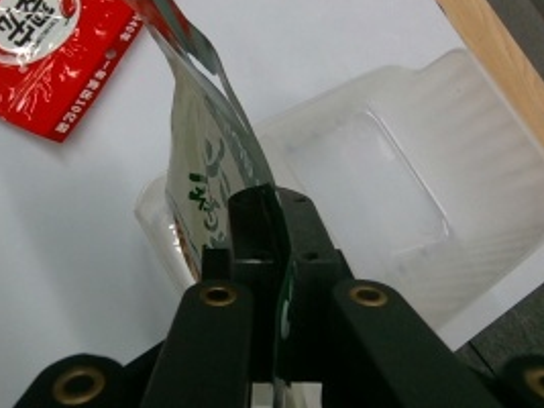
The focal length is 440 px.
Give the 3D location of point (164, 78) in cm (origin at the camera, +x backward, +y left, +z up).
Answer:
(-31.5, 7.9, 9.1)

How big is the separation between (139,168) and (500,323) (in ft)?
3.57

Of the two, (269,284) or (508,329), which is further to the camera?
(508,329)

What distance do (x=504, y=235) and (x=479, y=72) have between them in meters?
0.11

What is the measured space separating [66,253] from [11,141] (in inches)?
3.22

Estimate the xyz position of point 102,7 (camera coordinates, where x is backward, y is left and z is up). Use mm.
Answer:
(-309, 124, 144)

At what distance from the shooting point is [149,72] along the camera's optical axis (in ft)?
1.02

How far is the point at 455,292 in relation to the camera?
0.30 metres

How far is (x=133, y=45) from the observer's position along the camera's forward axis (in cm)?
31.4

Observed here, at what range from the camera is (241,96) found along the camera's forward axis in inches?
13.05

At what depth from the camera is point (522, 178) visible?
30.3 cm

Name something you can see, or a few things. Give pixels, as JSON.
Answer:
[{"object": "pale green-printed packet", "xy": [204, 156]}]

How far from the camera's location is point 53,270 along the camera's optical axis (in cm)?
25.6

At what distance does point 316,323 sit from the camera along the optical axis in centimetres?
7.9

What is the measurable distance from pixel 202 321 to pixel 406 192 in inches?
12.45

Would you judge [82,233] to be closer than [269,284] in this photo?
No

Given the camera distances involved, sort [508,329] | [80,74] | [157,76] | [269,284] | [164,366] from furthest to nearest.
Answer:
[508,329]
[157,76]
[80,74]
[269,284]
[164,366]

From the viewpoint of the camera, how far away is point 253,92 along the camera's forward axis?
33.6 cm
